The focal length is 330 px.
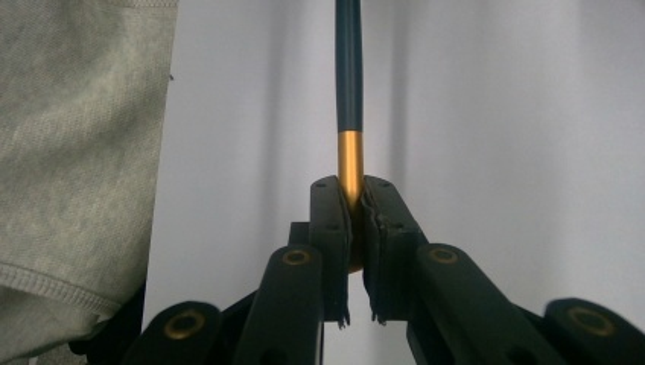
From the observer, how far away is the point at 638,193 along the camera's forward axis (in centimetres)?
16.5

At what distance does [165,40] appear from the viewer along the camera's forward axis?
0.22m

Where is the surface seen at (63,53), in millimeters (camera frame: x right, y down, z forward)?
(-153, -76, 194)

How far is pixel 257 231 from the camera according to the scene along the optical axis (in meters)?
0.18

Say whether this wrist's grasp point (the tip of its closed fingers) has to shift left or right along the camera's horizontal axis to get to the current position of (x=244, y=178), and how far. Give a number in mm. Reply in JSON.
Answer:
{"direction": "left", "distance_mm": 51}

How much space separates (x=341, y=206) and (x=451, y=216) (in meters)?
0.10

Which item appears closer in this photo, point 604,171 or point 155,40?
point 604,171

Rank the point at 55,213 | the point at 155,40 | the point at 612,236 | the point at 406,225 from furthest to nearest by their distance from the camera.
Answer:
the point at 155,40
the point at 55,213
the point at 612,236
the point at 406,225

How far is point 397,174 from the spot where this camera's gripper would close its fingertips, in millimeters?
70

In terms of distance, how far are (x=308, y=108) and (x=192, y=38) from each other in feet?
0.26

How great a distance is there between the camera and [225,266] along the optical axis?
17.6cm

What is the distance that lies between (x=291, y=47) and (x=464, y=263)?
155mm

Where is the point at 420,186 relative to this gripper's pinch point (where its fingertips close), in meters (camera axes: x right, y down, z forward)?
(0.043, -0.004, 0.060)

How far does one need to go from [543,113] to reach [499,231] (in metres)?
0.07

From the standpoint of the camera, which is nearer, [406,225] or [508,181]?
[406,225]

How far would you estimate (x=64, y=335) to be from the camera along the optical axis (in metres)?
0.23

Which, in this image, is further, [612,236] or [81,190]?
[81,190]

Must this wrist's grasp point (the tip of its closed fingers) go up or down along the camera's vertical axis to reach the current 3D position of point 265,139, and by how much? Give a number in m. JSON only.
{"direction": "up", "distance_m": 0.030}

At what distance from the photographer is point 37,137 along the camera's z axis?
17.5cm

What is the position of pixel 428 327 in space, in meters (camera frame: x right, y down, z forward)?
(0.022, 0.030, 0.067)

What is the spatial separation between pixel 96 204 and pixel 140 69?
90 millimetres

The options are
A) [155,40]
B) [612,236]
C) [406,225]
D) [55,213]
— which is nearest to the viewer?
[406,225]

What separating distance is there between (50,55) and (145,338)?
0.699ft

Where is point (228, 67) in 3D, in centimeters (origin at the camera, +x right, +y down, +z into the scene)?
(-5.2, -6.4, 18.5)

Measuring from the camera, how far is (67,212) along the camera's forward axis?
19.9 cm

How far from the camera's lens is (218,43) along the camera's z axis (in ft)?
0.61

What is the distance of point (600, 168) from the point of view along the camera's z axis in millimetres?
167
